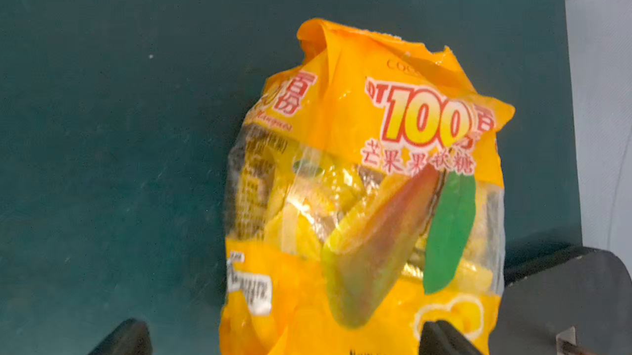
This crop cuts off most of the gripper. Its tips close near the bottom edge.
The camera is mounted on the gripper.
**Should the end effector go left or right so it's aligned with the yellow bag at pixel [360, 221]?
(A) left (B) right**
(B)

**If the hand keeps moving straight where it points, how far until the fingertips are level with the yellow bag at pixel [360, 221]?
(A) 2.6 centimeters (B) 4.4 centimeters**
(B)

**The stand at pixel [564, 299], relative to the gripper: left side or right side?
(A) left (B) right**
(B)

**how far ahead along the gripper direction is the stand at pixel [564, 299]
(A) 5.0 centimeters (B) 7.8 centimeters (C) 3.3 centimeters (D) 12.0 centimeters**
(D)

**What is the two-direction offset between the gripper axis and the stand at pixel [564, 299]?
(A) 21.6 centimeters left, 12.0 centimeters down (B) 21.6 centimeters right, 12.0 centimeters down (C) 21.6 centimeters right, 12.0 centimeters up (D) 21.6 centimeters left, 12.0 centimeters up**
(B)

